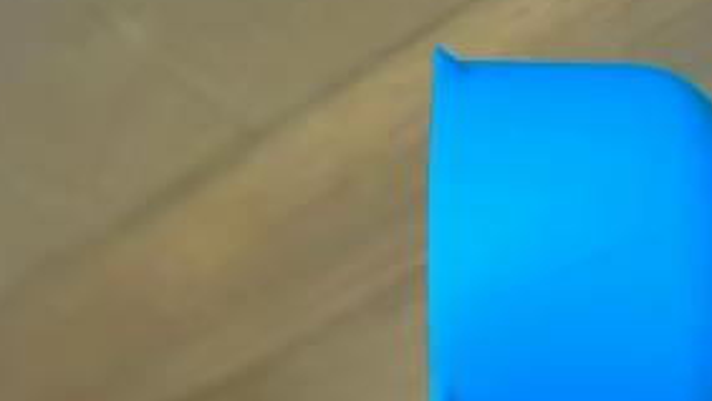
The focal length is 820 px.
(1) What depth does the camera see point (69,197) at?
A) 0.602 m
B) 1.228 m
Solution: A
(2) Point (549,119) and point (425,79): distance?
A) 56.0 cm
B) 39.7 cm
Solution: B
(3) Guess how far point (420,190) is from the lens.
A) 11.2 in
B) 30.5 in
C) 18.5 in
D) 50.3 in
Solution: C
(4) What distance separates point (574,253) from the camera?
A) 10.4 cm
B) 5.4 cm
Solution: A
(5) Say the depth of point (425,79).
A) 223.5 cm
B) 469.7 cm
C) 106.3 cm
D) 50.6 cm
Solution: D
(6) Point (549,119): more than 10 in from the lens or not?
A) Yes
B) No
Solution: B
